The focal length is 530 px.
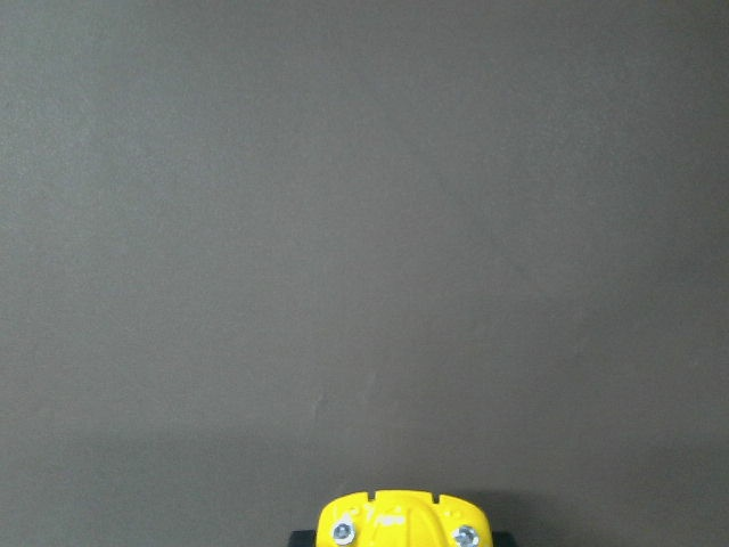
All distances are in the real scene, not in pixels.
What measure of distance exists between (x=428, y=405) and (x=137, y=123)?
14.2 centimetres

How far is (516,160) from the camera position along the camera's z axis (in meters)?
0.183

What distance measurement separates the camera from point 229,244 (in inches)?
7.28

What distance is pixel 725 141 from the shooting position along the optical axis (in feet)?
0.593

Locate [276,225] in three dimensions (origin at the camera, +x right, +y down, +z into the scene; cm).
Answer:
(-3.1, -1.8, 18.5)

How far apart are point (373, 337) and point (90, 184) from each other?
11.4 centimetres

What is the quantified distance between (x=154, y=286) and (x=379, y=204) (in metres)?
0.084

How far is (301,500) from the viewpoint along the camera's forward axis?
18.2 centimetres

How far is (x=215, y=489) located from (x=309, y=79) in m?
0.146

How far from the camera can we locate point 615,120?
182 millimetres

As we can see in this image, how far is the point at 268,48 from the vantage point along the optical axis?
0.612 feet

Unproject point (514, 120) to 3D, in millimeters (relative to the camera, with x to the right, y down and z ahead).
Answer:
(52, -54, 183)

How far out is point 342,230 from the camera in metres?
0.184

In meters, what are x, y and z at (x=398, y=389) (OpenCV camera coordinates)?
(0.011, 0.039, 0.182)

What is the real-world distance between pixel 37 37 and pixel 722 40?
0.794 feet

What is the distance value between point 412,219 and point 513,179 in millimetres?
37

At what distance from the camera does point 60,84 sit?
189 mm

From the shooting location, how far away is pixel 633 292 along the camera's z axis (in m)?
0.180
